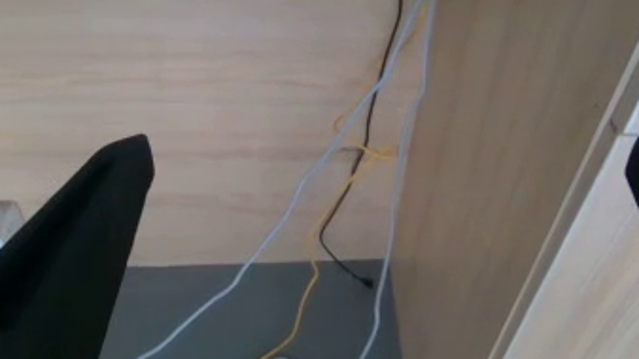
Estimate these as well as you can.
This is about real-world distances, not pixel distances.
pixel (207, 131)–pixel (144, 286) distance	411 mm.
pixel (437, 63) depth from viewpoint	865 mm.
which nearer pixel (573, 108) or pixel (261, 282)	Pixel (573, 108).
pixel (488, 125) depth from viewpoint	665 mm.
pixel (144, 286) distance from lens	1289 mm.
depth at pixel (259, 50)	942 mm.
